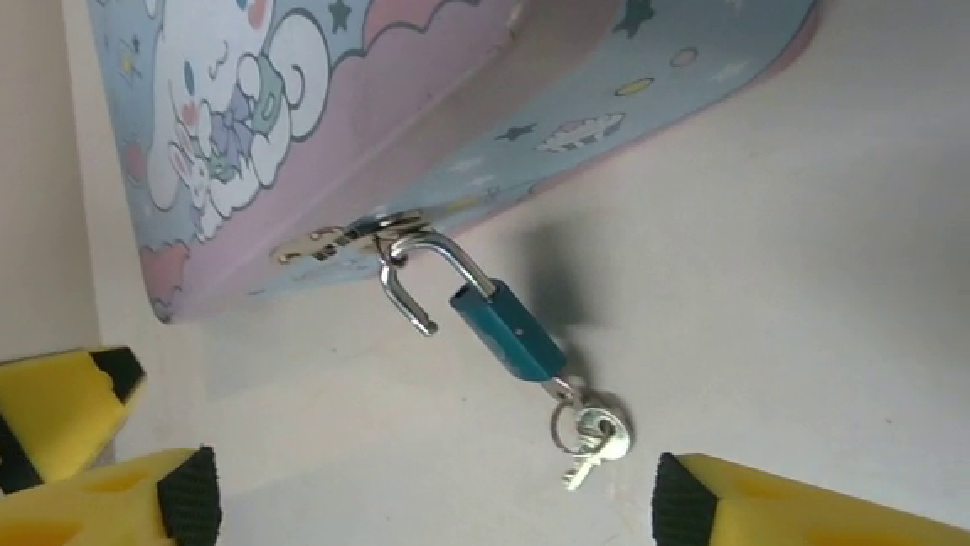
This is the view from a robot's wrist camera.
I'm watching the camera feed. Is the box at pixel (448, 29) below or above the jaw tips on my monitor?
Above

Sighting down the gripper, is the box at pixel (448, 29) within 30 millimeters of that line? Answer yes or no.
No

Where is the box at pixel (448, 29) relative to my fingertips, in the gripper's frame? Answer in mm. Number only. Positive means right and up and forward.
[1, 59, 16]

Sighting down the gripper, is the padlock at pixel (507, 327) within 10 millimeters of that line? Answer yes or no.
No

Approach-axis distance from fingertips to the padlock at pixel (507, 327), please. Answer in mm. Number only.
62

